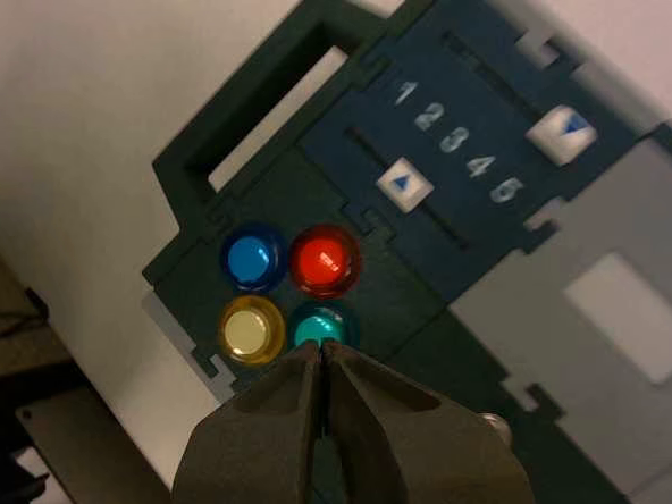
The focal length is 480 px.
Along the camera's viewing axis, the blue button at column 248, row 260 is 23 centimetres out.
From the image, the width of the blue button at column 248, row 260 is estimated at 2 centimetres.
